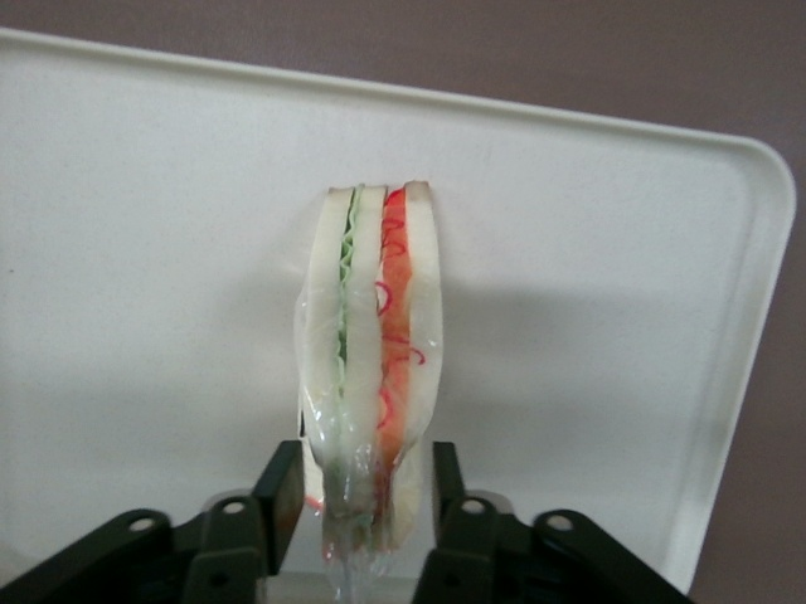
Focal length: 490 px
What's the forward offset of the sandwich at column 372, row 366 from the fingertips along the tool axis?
5 mm

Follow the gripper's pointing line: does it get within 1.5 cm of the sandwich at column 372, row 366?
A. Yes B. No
B

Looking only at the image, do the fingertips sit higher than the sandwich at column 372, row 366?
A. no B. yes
A

